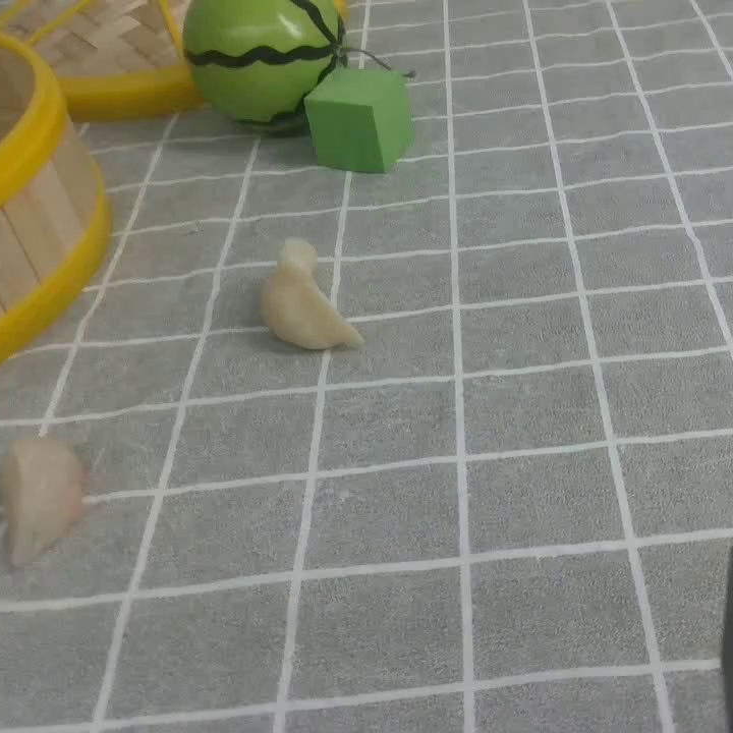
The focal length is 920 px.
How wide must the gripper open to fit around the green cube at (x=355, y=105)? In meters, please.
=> 0.048 m
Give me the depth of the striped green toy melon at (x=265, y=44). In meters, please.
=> 0.414 m
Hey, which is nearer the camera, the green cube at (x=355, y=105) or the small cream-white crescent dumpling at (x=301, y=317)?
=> The small cream-white crescent dumpling
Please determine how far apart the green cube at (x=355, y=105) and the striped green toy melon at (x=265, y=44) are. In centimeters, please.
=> 5.0 cm
